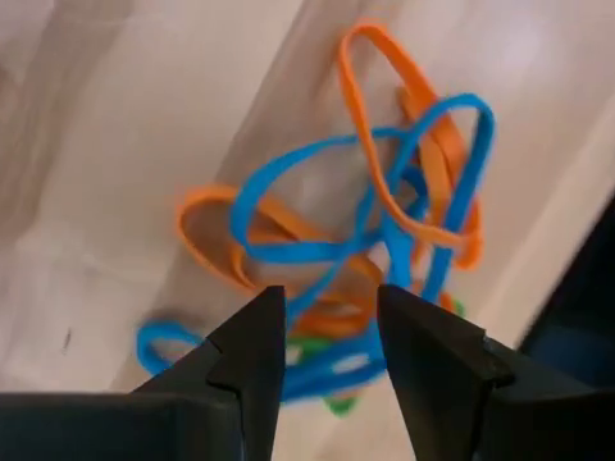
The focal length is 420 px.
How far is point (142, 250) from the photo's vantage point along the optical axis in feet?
0.35

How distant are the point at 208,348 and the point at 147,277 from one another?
5.1 cm

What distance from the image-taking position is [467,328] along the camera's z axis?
0.08m

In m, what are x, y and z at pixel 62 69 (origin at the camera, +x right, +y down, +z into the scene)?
(-0.052, -0.034, 0.086)

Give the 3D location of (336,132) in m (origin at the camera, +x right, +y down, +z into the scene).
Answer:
(0.008, -0.028, 0.121)

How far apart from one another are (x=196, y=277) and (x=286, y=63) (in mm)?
63

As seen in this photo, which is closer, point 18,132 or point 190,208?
point 18,132

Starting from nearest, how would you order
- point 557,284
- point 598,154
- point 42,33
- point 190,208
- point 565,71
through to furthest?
1. point 42,33
2. point 190,208
3. point 565,71
4. point 598,154
5. point 557,284

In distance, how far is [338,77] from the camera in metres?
0.12

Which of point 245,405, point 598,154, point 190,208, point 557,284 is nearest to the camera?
point 245,405

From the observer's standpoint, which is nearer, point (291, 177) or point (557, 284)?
point (291, 177)

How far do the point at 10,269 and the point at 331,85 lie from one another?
0.09 m

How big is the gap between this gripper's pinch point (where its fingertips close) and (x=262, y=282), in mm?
24

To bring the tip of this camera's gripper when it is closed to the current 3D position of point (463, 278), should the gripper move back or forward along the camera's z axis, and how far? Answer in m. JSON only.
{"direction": "forward", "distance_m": 0.064}

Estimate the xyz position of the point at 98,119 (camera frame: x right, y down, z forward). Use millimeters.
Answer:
(-48, -25, 93)

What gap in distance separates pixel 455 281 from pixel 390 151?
0.07 meters

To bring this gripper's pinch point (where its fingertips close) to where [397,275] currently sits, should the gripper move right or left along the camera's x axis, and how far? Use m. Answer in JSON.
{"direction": "right", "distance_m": 0.021}

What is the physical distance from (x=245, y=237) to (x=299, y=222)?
2.0cm

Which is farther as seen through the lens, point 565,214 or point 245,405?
point 565,214

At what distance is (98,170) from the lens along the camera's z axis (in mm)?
96

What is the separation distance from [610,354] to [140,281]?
10.05 inches

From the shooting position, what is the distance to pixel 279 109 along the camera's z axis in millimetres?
111

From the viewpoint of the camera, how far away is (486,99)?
5.68 inches

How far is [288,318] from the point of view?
0.12 m

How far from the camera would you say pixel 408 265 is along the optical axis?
0.413 feet

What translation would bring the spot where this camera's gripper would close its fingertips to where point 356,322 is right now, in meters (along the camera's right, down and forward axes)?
(0.010, 0.009, 0.021)

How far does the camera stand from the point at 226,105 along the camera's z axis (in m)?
0.10
